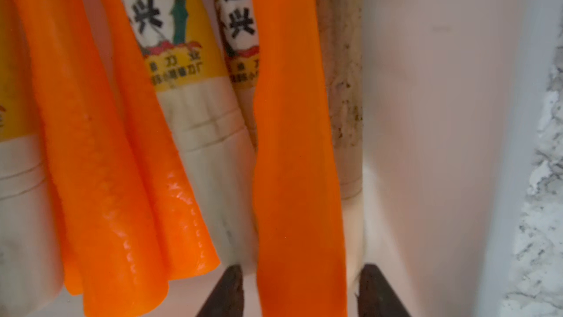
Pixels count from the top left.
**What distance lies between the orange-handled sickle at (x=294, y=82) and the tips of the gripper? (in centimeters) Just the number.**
6.1

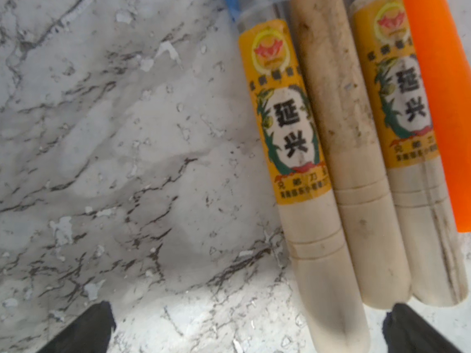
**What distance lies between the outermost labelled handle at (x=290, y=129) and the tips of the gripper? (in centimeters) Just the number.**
6.3

